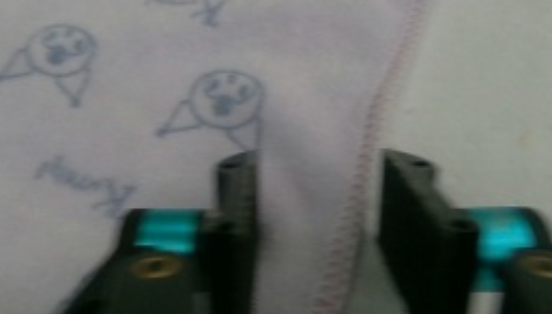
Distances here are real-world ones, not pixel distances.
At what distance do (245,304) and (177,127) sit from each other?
64 millimetres

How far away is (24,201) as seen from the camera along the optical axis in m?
0.12

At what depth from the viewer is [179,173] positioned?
0.12 metres

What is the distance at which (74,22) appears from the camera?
14.3 cm

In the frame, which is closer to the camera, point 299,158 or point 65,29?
point 299,158

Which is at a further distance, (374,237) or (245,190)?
(374,237)

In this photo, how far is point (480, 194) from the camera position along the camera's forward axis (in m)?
0.12

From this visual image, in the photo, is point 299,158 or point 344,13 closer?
point 299,158

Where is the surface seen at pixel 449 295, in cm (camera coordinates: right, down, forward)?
(2.6, 2.1, 7.0)

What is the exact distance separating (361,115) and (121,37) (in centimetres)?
7.5

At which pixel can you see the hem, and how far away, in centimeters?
(366, 132), 12.3 centimeters

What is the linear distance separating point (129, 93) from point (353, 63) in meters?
0.06

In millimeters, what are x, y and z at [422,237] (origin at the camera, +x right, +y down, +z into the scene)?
(24, 13, 75)

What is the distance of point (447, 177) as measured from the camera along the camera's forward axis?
11.7 centimetres

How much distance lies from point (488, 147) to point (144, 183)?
3.48 inches

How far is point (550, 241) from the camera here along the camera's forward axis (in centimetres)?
7.1

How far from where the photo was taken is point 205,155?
0.12 meters

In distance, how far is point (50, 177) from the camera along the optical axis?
119 millimetres
